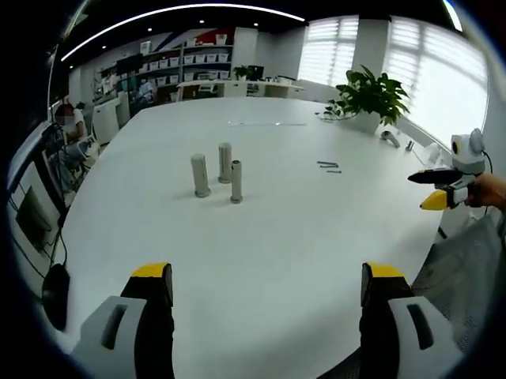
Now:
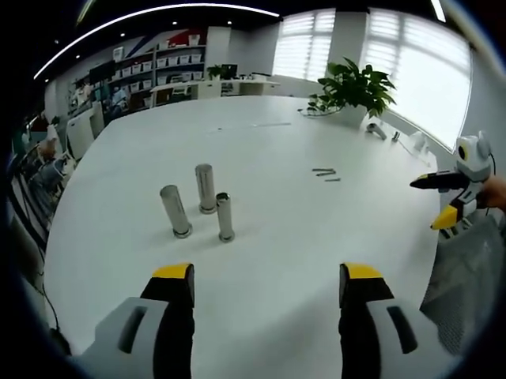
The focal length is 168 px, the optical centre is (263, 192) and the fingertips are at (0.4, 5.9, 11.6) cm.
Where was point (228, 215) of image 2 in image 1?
[239, 178]
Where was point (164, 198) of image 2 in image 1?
[194, 162]
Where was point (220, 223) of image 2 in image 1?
[233, 187]
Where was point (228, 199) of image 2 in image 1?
[241, 165]
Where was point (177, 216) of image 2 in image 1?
[200, 181]
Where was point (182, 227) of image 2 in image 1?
[202, 189]
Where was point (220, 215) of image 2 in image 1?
[233, 181]
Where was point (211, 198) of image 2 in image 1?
[228, 172]
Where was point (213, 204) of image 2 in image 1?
[229, 177]
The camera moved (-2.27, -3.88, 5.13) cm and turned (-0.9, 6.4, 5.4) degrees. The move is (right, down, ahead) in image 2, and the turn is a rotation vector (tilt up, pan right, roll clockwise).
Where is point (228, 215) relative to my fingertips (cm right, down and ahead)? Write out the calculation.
Same point in image 1: (239, 178)
Lens distortion: small
Without the rotation = (239, 178) rotated by (0.9, -6.4, -5.4) degrees = (218, 178)
Parallax in y = 178 - 215 = -37 px
Pixels from centre = 178 - 192 = -14 px
Depth = (focal length · move down - pixels from centre · move ahead) / parallax = (168 · (-3.88) - (-14) · 5.13) / (-37) = (-651.84 - (-71.82)) / (-37) = -580.02 / (-37) = 15.7 cm
Right of the camera = (x - centre x) · depth / focal length = (228 - 263) · 15.7 / 168 = -3.3 cm
Down from the camera = (y - centre y) · depth / focal length = (215 - 192) · 15.7 / 168 = 2.1 cm
From the fingertips = (right, down, depth) - fingertips = (-3.3, 2.1, 15.7) - (0.4, 5.9, 11.6) = (-3.7, -3.8, 4.1) cm
Would the fingertips close on that exact spot? no
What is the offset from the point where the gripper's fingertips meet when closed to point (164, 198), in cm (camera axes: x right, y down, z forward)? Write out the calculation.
Same point in image 1: (194, 162)
Lens distortion: too large to triangulate
Estimated depth ≈ 13.8 cm
Right of the camera ≈ -9.3 cm
Down from the camera ≈ 0.6 cm
From the fingertips = (right, down, depth) - fingertips = (-9.3, 0.6, 13.8) - (0.4, 5.9, 11.6) = (-9.7, -5.3, 2.2) cm
Would the fingertips close on that exact spot? no
